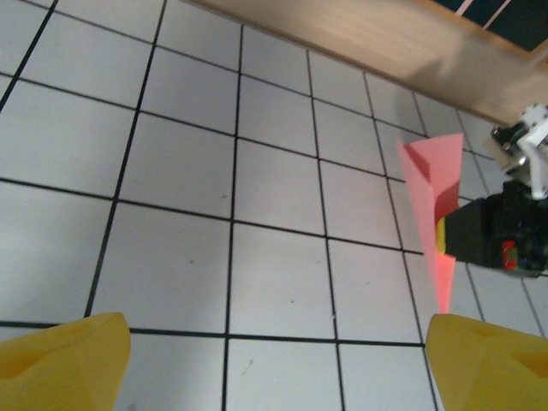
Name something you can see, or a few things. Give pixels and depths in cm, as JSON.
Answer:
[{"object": "paper plane", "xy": [432, 188], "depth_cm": 33.1}, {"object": "wooden wall", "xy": [368, 34], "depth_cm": 51.0}]

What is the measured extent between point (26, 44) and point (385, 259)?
40.8 centimetres

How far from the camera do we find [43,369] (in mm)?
63

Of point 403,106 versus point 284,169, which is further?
point 403,106

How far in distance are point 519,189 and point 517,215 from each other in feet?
0.064

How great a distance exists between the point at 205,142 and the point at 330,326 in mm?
212

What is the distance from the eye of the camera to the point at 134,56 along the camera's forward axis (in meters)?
0.353

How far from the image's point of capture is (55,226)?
24.7 centimetres

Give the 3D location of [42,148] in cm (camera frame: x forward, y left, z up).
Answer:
(27.0, 18.5, 4.7)

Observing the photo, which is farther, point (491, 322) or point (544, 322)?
point (544, 322)

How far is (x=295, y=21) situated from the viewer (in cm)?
49.0

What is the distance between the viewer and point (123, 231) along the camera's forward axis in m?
0.266

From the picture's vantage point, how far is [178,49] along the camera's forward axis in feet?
1.263

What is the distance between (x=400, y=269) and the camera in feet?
1.198

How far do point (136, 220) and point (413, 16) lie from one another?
480mm

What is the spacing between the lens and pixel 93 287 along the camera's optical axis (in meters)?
0.239

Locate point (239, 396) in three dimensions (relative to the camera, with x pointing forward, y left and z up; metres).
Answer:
(0.244, 0.024, -0.137)

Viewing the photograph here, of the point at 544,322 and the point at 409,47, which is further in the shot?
the point at 409,47
